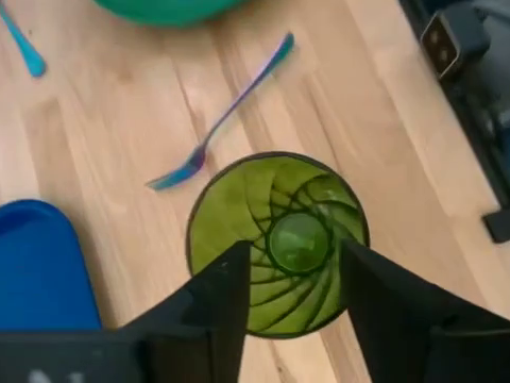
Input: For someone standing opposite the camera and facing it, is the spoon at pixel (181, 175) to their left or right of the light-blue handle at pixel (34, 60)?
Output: left
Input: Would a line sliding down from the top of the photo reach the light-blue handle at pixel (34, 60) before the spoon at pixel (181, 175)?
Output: yes
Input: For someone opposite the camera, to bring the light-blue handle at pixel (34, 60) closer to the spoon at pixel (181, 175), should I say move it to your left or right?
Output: left
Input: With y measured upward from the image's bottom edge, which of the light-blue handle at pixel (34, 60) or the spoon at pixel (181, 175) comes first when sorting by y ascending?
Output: the spoon
